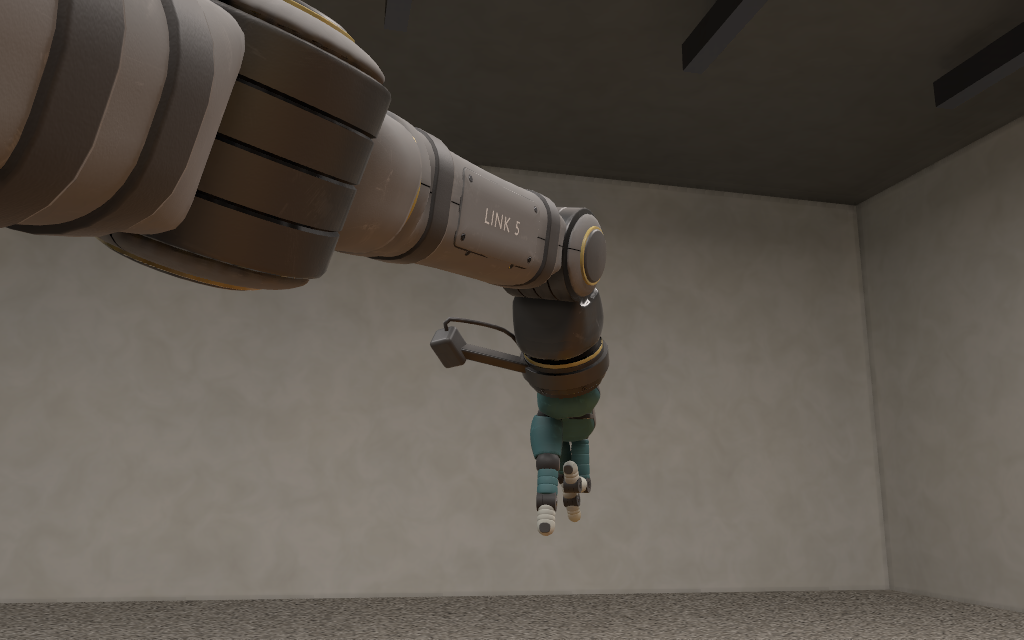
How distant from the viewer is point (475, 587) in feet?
25.581

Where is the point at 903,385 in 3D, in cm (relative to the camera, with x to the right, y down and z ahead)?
(442.1, 74.0, 880.8)

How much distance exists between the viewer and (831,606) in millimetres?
7372

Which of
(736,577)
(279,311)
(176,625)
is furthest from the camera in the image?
(736,577)

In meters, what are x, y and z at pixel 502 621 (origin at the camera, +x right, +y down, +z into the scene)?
(-0.076, 2.414, 6.245)

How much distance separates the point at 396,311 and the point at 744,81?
4062 millimetres

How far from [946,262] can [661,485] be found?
3850mm

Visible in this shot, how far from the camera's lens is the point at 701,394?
8.798m

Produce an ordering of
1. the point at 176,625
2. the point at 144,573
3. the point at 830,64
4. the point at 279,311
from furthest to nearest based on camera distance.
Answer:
1. the point at 279,311
2. the point at 144,573
3. the point at 830,64
4. the point at 176,625

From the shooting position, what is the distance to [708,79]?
6901 mm

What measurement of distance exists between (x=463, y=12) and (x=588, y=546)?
532.4cm

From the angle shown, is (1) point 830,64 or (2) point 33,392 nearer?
(1) point 830,64

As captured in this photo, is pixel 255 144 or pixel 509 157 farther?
pixel 509 157

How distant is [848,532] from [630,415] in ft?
9.456

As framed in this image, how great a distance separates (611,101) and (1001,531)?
5507 millimetres

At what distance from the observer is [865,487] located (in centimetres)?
902.2

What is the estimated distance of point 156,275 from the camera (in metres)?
7.729

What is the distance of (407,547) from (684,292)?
4.179 meters

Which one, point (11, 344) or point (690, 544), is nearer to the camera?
point (11, 344)

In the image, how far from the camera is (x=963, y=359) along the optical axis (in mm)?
7991

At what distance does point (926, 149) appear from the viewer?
26.974 feet

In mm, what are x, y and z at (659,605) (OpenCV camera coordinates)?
(1377, 2666, 7282)

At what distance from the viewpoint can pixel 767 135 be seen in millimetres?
7953
